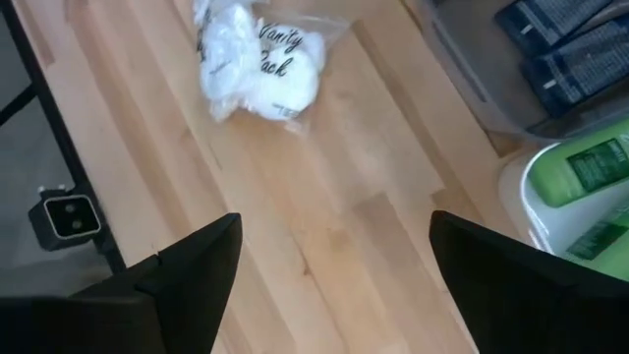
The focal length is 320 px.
In this image, the depth of the spot at column 98, row 174 is roughly 0.35 meters.
Looking through the camera, the spot at column 210, row 52 is about 0.24 meters away.
Along the camera's viewing axis, the spot at column 236, row 112 is 0.30 meters out.
The distance separating the spot at column 531, row 256 and the spot at column 236, row 112 is roughly 0.27 meters.
Of the spot at column 531, row 256 and the spot at column 487, row 75, the camera is farther from the spot at column 487, row 75.
Looking through the camera, the spot at column 234, row 30 is about 0.24 meters away.
The camera sees the spot at column 226, row 94 at a depth of 0.25 meters.
